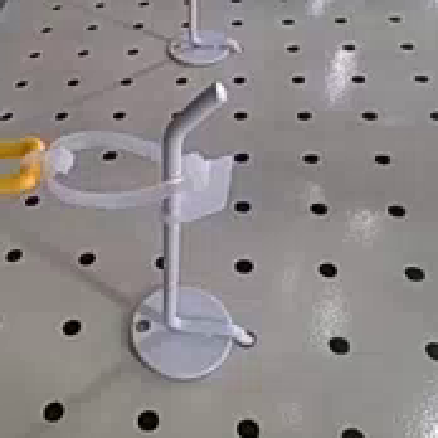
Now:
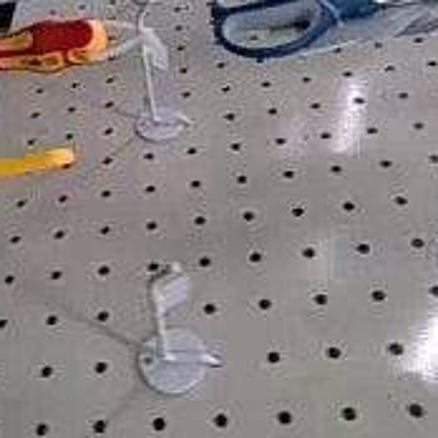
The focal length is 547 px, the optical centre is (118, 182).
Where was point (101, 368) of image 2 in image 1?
[73, 328]
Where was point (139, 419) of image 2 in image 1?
[118, 409]
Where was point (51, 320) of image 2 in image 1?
[14, 256]
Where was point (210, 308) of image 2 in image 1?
[244, 266]
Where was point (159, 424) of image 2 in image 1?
[149, 421]
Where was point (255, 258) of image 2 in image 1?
[318, 209]
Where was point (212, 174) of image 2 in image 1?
[264, 107]
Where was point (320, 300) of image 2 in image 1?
[414, 275]
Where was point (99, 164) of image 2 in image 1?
[116, 84]
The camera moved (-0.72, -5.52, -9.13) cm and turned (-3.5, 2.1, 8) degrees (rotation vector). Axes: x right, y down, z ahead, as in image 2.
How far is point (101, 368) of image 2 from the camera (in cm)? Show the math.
Same point in image 1: (73, 328)
Lens distortion: small
Without the rotation = (73, 328) rotated by (3.5, -2.1, -8) degrees = (72, 299)
Shift in y = 299 - 368 = -69 px
Pixels from centre = 299 - 182 = 117 px
Depth = (focal length × move down - pixels from centre × move ahead) / shift = (547 × (-5.52) - 117 × (-9.13)) / (-69) = (-3019.44 - (-1068.21)) / (-69) = -1951.23 / (-69) = 28.3 cm
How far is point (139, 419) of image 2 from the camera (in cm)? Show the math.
Same point in image 1: (118, 409)
Lens distortion: small
Without the rotation = (118, 409) rotated by (3.5, -2.1, -8) degrees = (127, 370)
Shift in y = 370 - 419 = -49 px
Pixels from centre = 370 - 182 = 188 px
Depth = (focal length × move down - pixels from centre × move ahead) / shift = (547 × (-5.52) - 188 × (-9.13)) / (-49) = (-3019.44 - (-1716.44)) / (-49) = -1303 / (-49) = 26.6 cm
